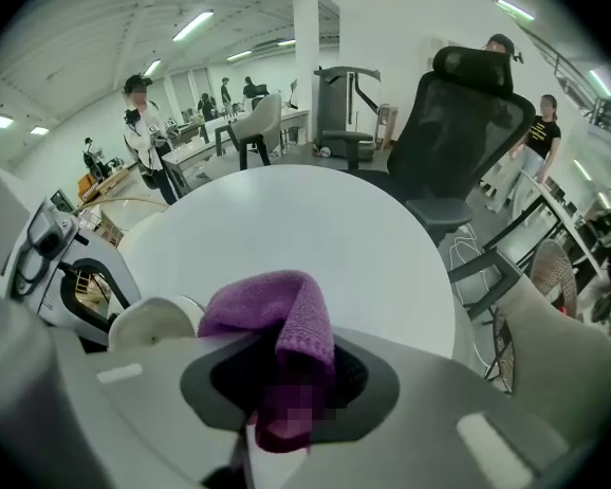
Checking: how far is the surface at (349, 256) from my camera right now?
(A) 20.3 centimetres
(B) 10.8 centimetres
Answer: A
Between the surface at (190, 231) and the surface at (368, 307), how far is it?
(A) 42.9 centimetres
(B) 29.0 centimetres
Answer: B
Please compute the straight-line distance between the surface at (309, 331) and the surface at (372, 225).
(A) 38.6 centimetres
(B) 20.4 centimetres
(C) 73.2 centimetres
(D) 10.7 centimetres
Answer: B
Does the surface at (190, 231) sit beyond the 10 centimetres mark from the camera?
(A) Yes
(B) No
Answer: A
How far back from the lens is the surface at (309, 331)?
(A) 13.8 centimetres
(B) 3.1 centimetres
(C) 28.8 centimetres
(D) 6.6 centimetres
Answer: D
distance from camera to the surface at (368, 307)?
(A) 9.4 centimetres
(B) 27.8 centimetres
(C) 16.2 centimetres
Answer: C
